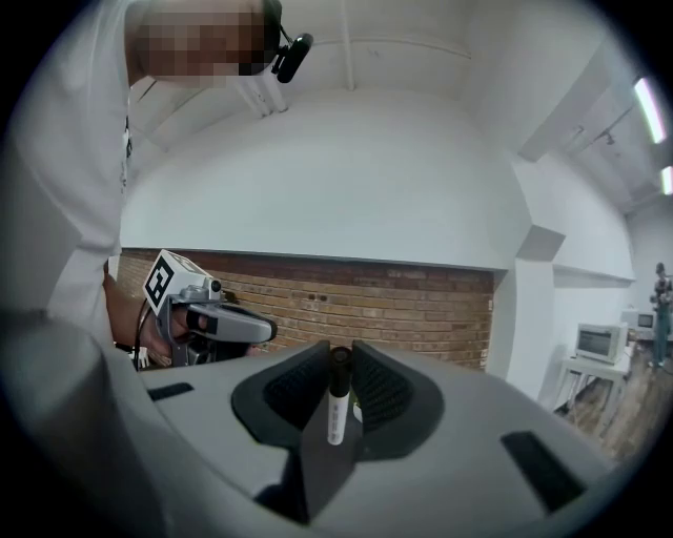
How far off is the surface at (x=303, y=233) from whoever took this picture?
about 84.1 cm
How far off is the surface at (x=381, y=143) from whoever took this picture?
about 88.4 cm
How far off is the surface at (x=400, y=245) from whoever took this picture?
about 76.0 cm
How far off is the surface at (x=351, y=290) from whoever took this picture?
about 89.5 cm
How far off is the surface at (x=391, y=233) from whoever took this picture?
about 77.5 cm
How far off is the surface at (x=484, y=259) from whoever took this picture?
about 68.6 cm
